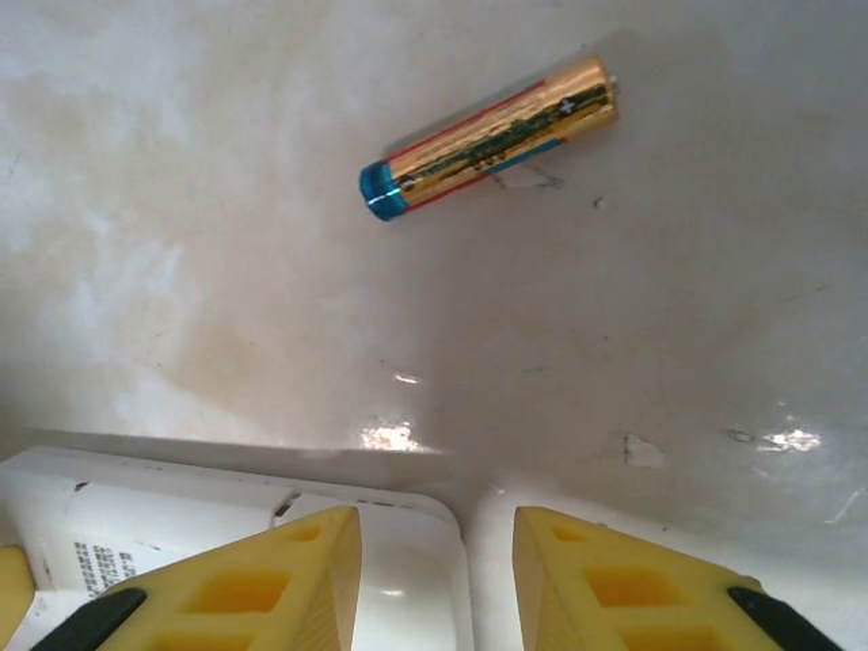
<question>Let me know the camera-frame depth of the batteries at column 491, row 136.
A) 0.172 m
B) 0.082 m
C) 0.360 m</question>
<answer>B</answer>
